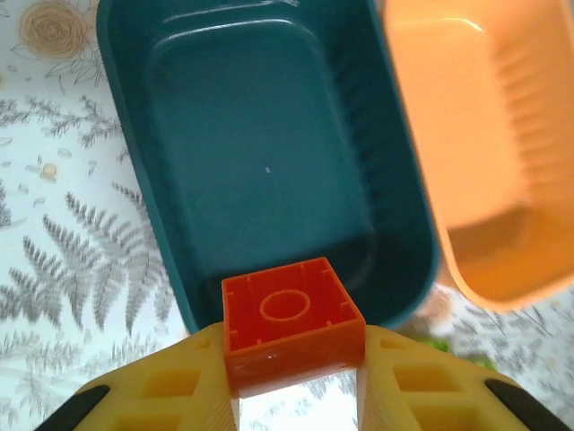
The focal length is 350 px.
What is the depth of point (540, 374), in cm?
32.5
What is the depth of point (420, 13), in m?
0.28
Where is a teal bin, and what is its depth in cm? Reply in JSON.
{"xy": [260, 109], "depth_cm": 25.9}
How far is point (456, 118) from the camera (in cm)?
30.4
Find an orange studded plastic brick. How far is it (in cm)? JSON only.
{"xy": [293, 325], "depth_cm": 8.1}
